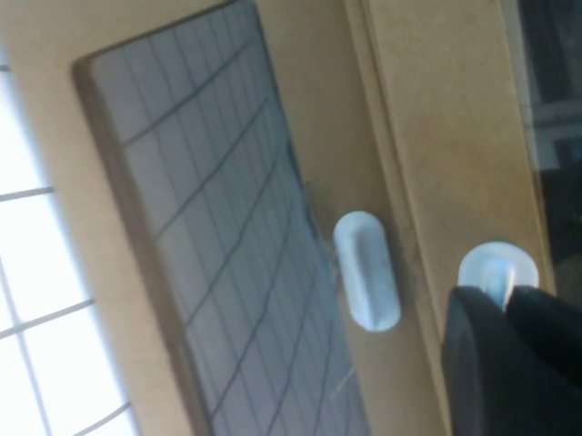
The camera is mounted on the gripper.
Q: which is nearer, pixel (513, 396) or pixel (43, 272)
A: pixel (513, 396)
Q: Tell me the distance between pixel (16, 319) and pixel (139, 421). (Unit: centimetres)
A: 7
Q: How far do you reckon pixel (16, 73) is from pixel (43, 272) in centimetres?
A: 8
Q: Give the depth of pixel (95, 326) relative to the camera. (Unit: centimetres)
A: 24
